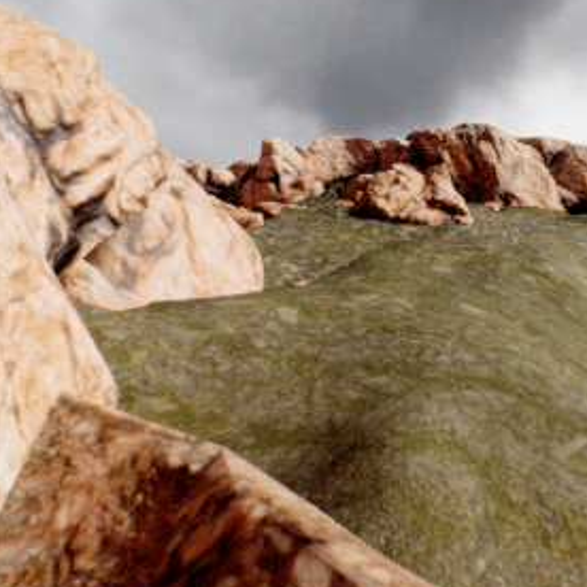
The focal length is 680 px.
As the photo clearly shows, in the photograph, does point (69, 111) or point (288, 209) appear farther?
point (288, 209)

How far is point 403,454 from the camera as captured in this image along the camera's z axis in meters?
12.0

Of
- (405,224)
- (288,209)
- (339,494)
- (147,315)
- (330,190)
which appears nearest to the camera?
(339,494)

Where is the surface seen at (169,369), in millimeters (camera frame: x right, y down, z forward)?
(-2651, 1550, 17192)

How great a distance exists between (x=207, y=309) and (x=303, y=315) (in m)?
3.03

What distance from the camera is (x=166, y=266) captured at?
82.0ft

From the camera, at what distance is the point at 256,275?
1238 inches

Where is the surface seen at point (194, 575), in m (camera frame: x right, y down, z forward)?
(-0.96, 3.04, 8.70)

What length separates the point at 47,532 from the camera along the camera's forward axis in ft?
35.0

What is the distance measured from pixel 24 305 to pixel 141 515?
392 cm

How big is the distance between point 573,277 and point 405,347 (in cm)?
2183

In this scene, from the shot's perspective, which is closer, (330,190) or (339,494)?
(339,494)

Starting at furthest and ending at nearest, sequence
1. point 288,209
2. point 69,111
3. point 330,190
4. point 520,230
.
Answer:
point 330,190
point 288,209
point 520,230
point 69,111

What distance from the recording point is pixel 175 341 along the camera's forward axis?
18582mm

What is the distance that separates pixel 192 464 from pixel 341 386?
5.32 metres

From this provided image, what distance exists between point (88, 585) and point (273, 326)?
35.9ft

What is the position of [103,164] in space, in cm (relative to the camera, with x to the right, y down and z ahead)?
(-500, -369, 1973)

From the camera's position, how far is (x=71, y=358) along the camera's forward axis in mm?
13722

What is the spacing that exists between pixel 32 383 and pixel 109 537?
3106 mm

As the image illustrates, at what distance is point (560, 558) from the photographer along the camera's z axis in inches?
403

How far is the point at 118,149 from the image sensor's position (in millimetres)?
20253

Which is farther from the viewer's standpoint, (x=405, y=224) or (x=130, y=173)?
(x=405, y=224)

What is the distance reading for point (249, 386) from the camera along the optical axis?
55.1 ft
